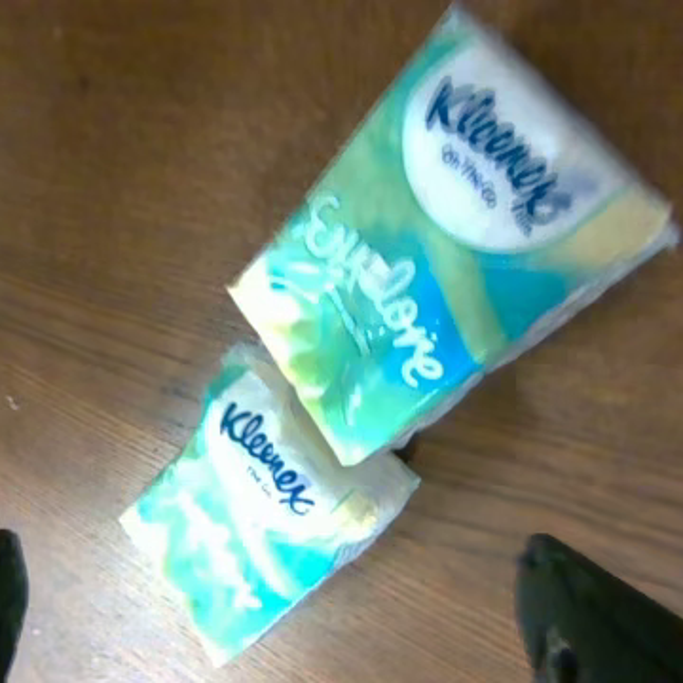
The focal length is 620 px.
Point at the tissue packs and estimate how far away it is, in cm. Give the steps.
Pixel: (427, 325)
Edges: (266, 344), (578, 114)
Size in the image = √((578 - 266)² + (344 - 114)²) = 388 px
Actual size ≈ 7.5 cm
Depth = focal length × actual size / size in the image = 620 × 7.5 / 388 = 12.0 cm
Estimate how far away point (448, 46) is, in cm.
10.9
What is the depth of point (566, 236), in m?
0.097
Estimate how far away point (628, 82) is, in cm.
11.7
